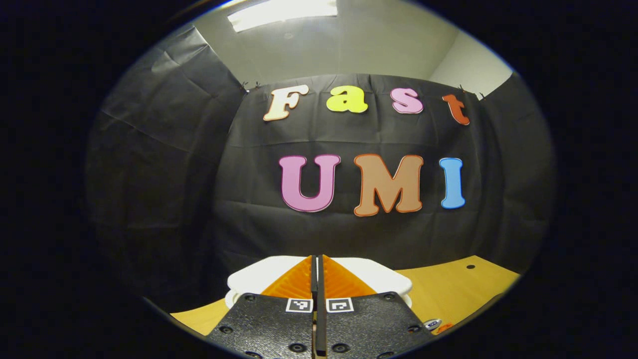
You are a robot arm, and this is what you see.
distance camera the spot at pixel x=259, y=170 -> 79.5 centimeters
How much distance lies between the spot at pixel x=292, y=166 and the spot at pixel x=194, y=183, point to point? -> 50.1 centimeters
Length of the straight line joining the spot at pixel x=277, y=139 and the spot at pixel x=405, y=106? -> 72.8 centimeters
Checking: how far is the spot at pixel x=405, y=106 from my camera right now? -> 66.2 centimeters
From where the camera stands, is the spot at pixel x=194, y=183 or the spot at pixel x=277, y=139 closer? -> The spot at pixel x=194, y=183
